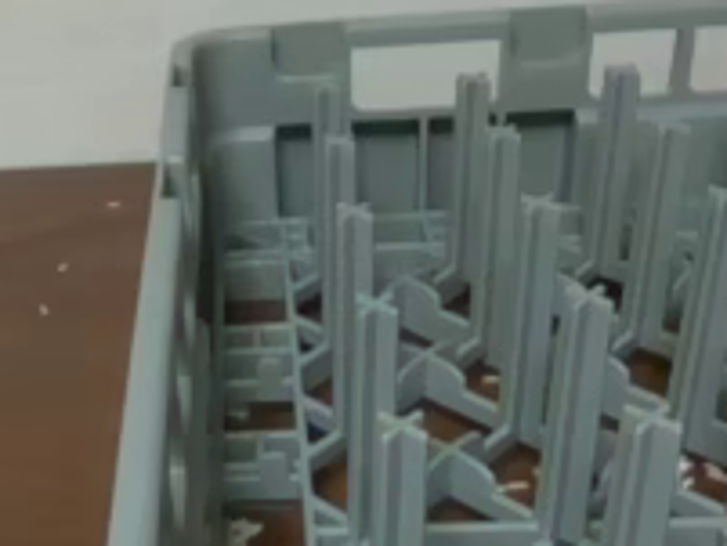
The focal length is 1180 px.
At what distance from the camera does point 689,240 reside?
50.8 cm

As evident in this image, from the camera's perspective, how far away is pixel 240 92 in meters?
0.485

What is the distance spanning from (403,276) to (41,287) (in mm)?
153

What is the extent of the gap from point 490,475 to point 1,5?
35.8 cm

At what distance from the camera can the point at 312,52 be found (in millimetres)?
486

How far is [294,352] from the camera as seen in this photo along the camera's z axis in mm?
429

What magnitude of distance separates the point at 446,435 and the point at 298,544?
7.4 cm

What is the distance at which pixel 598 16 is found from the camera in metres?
0.492

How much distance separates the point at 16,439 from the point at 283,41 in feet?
0.638

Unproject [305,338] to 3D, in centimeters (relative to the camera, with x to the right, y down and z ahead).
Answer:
(-2.3, 2.5, 44.7)

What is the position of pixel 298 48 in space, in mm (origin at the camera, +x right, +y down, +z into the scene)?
(-28, -91, 484)

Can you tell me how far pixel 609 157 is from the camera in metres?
0.499

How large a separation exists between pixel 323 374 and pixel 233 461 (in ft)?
0.199

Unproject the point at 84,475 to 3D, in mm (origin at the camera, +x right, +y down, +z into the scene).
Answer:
(-92, 67, 379)

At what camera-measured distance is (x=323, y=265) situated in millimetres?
476

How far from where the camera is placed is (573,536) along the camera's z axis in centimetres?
34.1

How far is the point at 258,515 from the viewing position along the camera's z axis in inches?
14.50
